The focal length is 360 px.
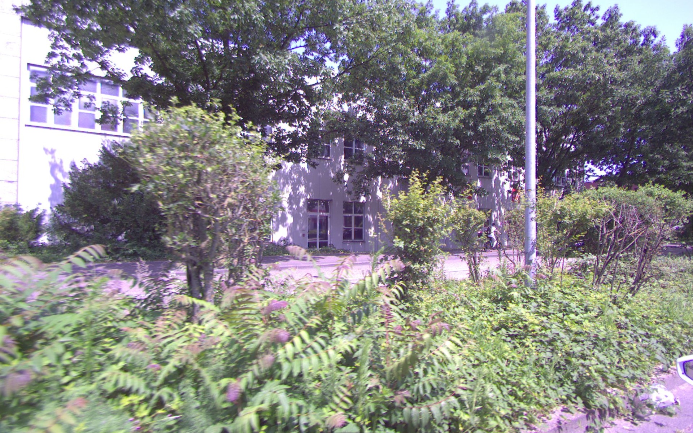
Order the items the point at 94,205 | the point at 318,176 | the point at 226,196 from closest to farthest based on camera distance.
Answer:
1. the point at 226,196
2. the point at 94,205
3. the point at 318,176

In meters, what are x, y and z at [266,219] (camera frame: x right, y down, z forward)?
(-0.86, 0.01, 3.67)

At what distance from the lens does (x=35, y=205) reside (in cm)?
1499

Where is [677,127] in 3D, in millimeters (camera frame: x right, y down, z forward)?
(16197, -4331, 17526)

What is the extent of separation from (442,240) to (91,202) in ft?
48.1

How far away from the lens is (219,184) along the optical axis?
2705 mm

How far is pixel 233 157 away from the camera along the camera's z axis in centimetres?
271

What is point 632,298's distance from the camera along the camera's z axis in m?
4.68

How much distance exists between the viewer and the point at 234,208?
3422mm

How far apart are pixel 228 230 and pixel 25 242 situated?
15.4 metres

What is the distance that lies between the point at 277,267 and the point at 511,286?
2961 mm

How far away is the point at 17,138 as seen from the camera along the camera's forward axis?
58.7ft

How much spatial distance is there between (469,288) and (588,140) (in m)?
23.9

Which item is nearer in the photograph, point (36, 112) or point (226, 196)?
point (226, 196)

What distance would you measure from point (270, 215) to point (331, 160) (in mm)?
23655

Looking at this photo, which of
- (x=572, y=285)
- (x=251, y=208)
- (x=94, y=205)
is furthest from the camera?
(x=94, y=205)

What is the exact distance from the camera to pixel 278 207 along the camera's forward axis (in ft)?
11.8

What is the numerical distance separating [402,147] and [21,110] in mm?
19328

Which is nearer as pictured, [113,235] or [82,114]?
[113,235]

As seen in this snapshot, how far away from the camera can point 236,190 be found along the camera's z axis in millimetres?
2784

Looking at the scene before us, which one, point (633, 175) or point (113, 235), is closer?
point (113, 235)

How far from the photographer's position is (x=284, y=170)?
24838 millimetres

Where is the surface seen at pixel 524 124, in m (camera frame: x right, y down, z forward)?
(2.89, -1.50, 5.87)
